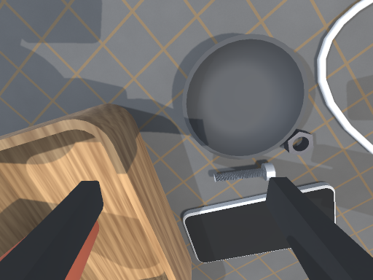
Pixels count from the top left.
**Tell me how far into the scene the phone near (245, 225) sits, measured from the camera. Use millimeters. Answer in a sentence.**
Along the camera's viewing axis, the phone near (245, 225) is 193 mm out.

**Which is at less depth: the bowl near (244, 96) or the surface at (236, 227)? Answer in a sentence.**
Between the bowl near (244, 96) and the surface at (236, 227), the one more in the foreground is the bowl near (244, 96).

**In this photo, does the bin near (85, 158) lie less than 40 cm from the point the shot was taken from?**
yep

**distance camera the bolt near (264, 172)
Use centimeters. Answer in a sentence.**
The bolt near (264, 172) appears at a camera distance of 16.8 cm.

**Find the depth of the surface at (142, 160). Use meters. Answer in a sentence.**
Seen from the camera, the surface at (142, 160) lies at a depth of 0.160 m.

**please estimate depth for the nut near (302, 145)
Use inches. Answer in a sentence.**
Looking through the camera, the nut near (302, 145) is about 6.5 in away.

